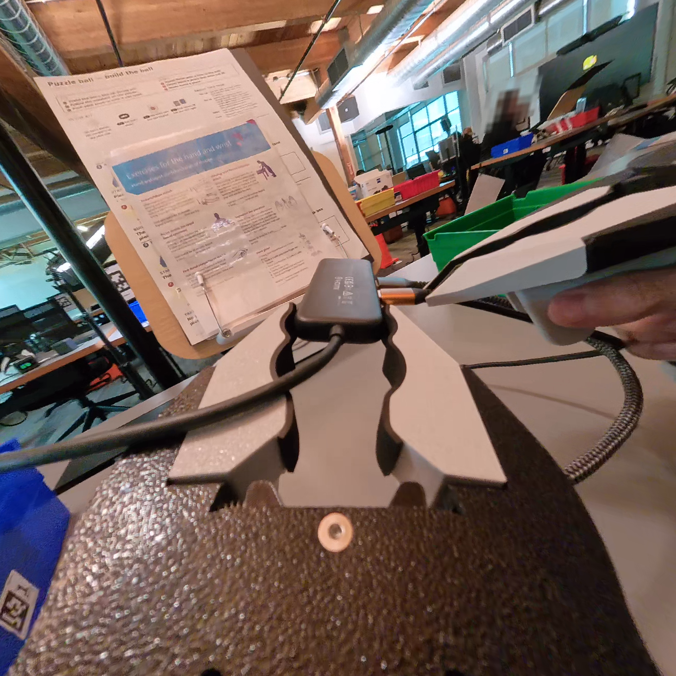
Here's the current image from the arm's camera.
depth of point column 167, row 218
Give it in cm. Number only.
Answer: 38
How far back from the lens is point column 335, row 172 in cm? Number only.
Answer: 46
Point column 114, row 211 or point column 630, row 8: which one is nearer the camera?
Answer: point column 114, row 211
Tell me whether point column 614, row 383 is closer to the camera than point column 258, row 198. (Y/N)
Answer: Y
Depth of point column 23, row 328 from the viewer in cm? Number only.
Answer: 215
If you stretched a string from point column 114, row 211 straight to point column 23, row 328, how long would it be in cm? Number only.
Answer: 275
